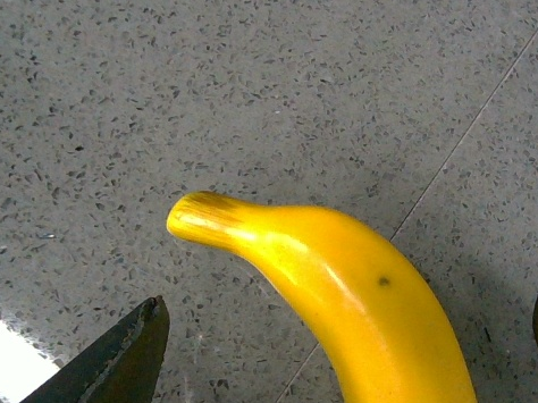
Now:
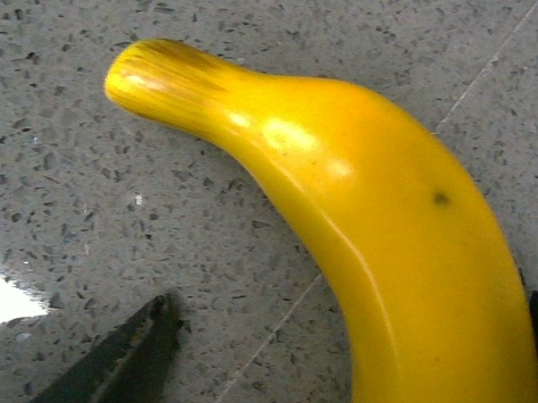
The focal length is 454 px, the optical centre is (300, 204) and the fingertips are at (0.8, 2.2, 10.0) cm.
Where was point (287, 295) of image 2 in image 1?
[297, 358]
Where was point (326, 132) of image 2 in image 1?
[306, 242]
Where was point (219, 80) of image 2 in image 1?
[237, 215]
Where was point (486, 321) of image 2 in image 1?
[424, 364]
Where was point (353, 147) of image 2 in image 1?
[324, 251]
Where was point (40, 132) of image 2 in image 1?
[126, 255]
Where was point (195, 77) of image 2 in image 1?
[221, 215]
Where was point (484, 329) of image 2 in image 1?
[423, 370]
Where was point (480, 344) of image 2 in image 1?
[421, 381]
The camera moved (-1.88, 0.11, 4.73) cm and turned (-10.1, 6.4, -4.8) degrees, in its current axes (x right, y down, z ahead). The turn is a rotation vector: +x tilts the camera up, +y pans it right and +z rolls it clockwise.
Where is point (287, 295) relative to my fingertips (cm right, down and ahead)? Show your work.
Match in image 1: (297, 358)
Lens distortion: small
Without the rotation = (297, 358) rotated by (10.1, -6.4, 4.8) degrees = (238, 271)
Parallax in x = 238 − 287 = -49 px
Pixels from centre = 238 − 300 = -62 px
Depth = (focal length × move right − pixels from centre × move ahead) ÷ parallax = (454 × (-1.88) − (-62) × 4.73) ÷ (-49) = (-853.52 − (-293.26)) ÷ (-49) = -560.26 ÷ (-49) = 11.4 cm
Right of the camera = (x − centre x) × depth ÷ focal length = (287 − 300) × 11.4 ÷ 454 = -0.3 cm
Down from the camera = (y − centre y) × depth ÷ focal length = (295 − 204) × 11.4 ÷ 454 = 2.3 cm
From the fingertips = (right, down, depth) − fingertips = (-0.3, 2.3, 11.4) − (0.8, 2.2, 10.0) = (-1.1, 0.1, 1.4) cm
Between the fingers? maybe
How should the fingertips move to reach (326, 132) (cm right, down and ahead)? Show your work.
Match in image 1: (306, 242)
Lens distortion: small
Without the rotation = (306, 242) rotated by (10.1, -6.4, 4.8) degrees = (255, 160)
Parallax in x = 255 − 326 = -71 px
Pixels from centre = 255 − 300 = -45 px
Depth = (focal length × move right − pixels from centre × move ahead) ÷ parallax = (454 × (-1.88) − (-45) × 4.73) ÷ (-71) = (-853.52 − (-212.85)) ÷ (-71) = -640.67 ÷ (-71) = 9.0 cm
Right of the camera = (x − centre x) × depth ÷ focal length = (326 − 300) × 9.0 ÷ 454 = 0.5 cm
Down from the camera = (y − centre y) × depth ÷ focal length = (132 − 204) × 9.0 ÷ 454 = -1.4 cm
From the fingertips = (right, down, depth) − fingertips = (0.5, -1.4, 9.0) − (0.8, 2.2, 10.0) = (-0.3, -3.6, -1.0) cm
Between the fingers? no
